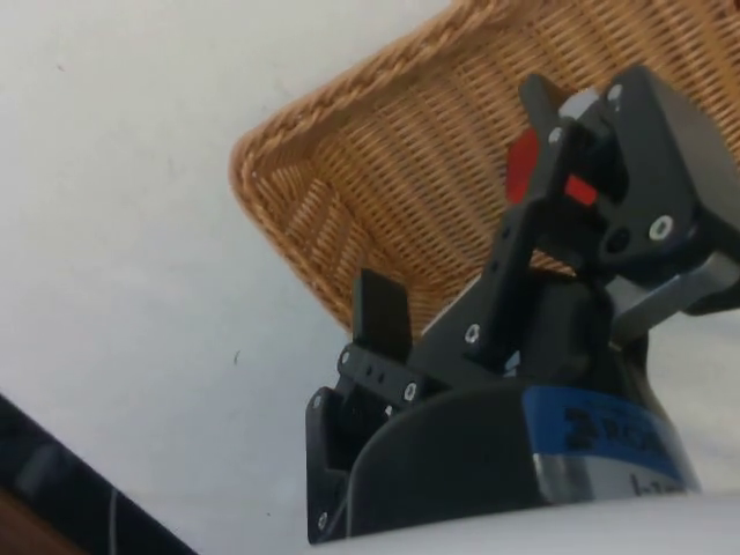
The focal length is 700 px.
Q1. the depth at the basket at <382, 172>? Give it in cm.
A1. 43.2

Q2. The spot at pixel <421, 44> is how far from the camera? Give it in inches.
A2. 13.1

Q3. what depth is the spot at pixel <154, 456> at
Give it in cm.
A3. 67.0

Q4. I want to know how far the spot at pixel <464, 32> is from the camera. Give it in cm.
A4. 32.7

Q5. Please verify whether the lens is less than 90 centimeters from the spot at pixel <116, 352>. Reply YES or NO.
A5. YES

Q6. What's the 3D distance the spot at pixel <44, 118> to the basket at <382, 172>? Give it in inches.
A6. 8.7

